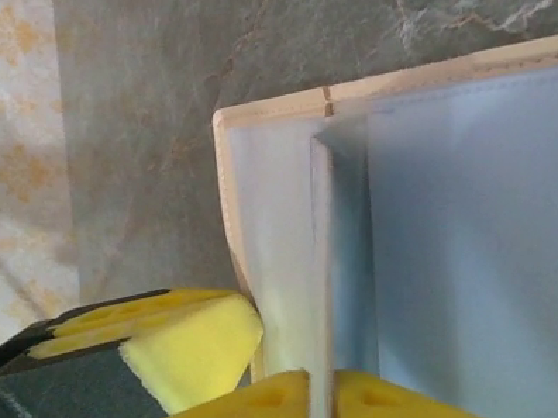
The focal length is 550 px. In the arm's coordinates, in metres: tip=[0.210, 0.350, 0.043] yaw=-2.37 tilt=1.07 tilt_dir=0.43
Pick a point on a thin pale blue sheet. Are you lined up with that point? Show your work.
Thin pale blue sheet: at (341, 265)
Spot straight below the gripper: (432, 363)
Gap right in the picture: about -0.025 m
Gap up in the picture: about 0.015 m
Picture right, in the arm's axes = (cos(yaw), sin(yaw)) = (cos(-2.37), sin(-2.37)) = (-0.717, -0.697)
Picture up, in the arm's axes = (-sin(yaw), cos(yaw)) = (0.697, -0.717)
Move = gap right * picture right + gap up * picture up = -0.025 * (-0.717, -0.697) + 0.015 * (0.697, -0.717) = (0.028, 0.007) m
Goal = tip + move = (0.210, 0.350) + (0.028, 0.007) = (0.238, 0.357) m
Distance to move = sqrt(0.028^2 + 0.007^2) = 0.029 m
Lined up (within 0.02 m)? 0.029 >= 0.02, so no
